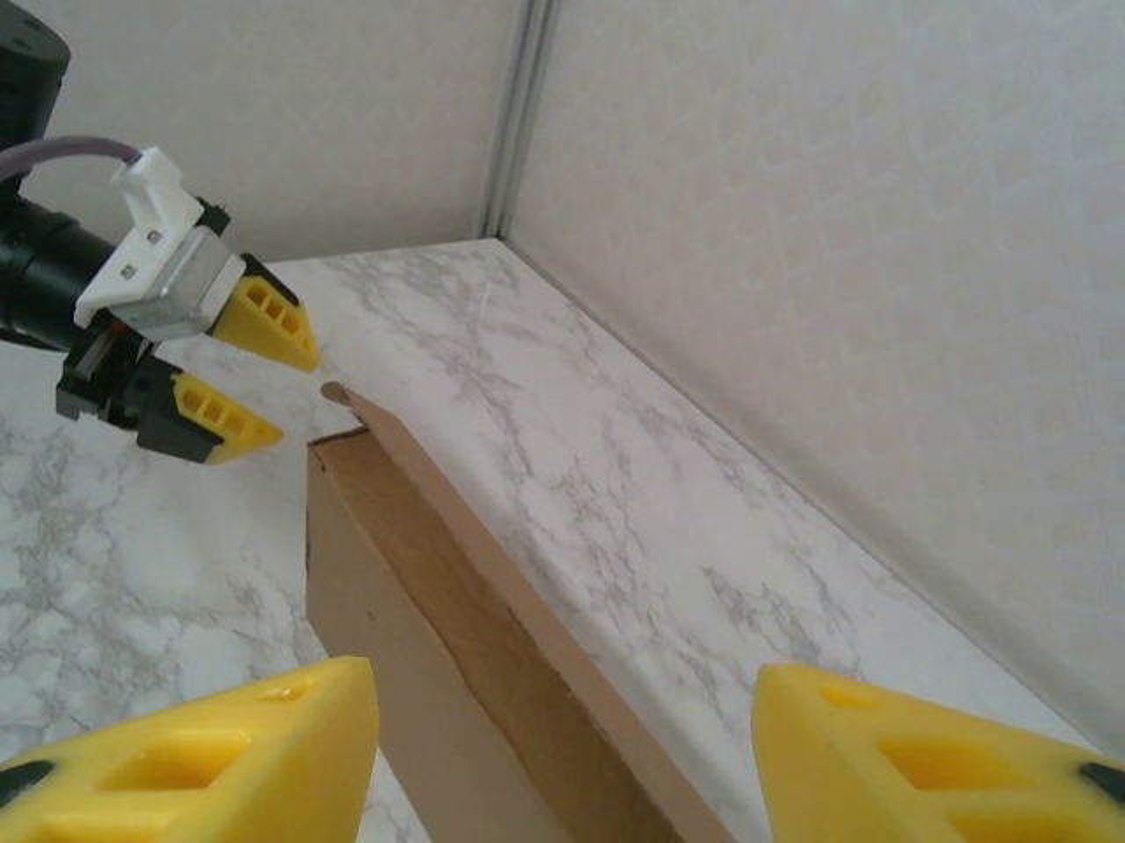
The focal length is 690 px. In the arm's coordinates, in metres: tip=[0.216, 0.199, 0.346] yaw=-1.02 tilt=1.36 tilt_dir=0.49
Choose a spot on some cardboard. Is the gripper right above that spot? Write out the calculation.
Cardboard: at (510, 742)
Where the gripper would land: below the picture
Gap right in the picture ≈ 0.024 m
Gap up in the picture ≈ 0.083 m
Picture right, in the arm's axes = (cos(yaw), sin(yaw)) = (cos(-1.02), sin(-1.02)) = (0.523, -0.852)
Picture up, in the arm's axes = (-sin(yaw), cos(yaw)) = (0.852, 0.523)
Move = gap right × picture right + gap up × picture up = 0.024 × (0.523, -0.852) + 0.083 × (0.852, 0.523) = (0.083, 0.023) m
Target = tip + move = (0.216, 0.199) + (0.083, 0.023) = (0.299, 0.222) m
Distance to move = √(0.083² + 0.023²) = 0.086 m
Lined up (within 0.02 m)? 0.086 ≥ 0.02, so no
